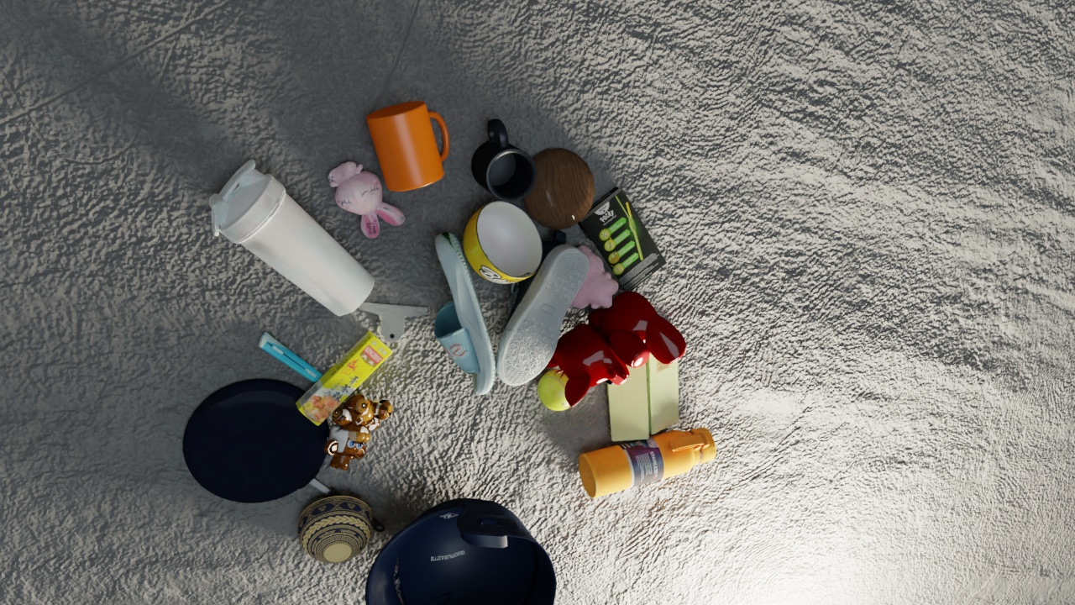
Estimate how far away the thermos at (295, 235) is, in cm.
98.8
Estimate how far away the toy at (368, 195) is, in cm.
102.1
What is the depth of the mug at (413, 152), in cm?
100.8
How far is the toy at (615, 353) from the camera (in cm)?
116.4
